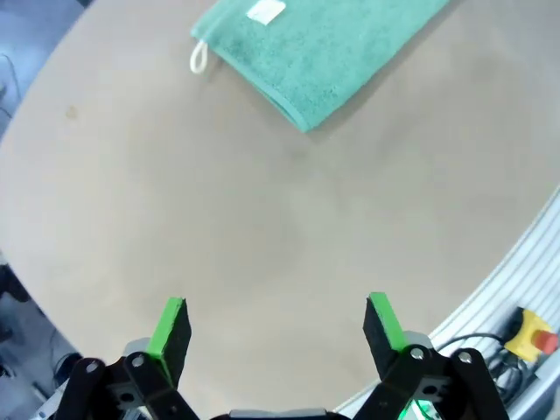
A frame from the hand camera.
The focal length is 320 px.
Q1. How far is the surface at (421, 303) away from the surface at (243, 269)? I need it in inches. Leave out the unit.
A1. 7.9

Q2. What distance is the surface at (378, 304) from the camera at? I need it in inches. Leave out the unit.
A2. 5.0

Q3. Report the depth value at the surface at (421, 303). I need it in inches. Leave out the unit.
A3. 12.7

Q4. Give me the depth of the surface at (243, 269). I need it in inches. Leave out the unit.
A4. 12.9

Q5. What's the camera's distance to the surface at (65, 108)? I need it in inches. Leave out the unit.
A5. 12.4

